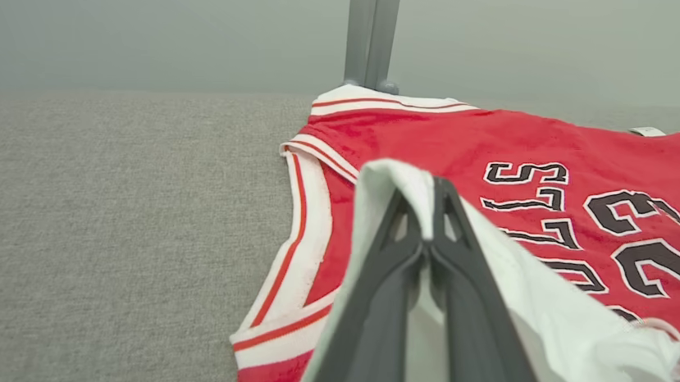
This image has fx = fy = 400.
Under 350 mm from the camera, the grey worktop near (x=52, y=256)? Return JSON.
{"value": true}
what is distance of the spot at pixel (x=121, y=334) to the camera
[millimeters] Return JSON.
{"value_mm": 197}
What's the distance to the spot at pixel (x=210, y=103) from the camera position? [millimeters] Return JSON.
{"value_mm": 359}
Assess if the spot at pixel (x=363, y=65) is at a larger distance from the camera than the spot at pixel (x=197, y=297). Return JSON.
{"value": true}
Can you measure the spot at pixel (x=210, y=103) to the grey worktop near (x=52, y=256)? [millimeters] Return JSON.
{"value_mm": 174}
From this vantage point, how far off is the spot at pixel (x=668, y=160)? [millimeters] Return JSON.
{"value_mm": 321}
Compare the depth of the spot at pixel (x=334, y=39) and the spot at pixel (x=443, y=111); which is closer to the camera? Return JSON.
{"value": "spot at pixel (x=443, y=111)"}
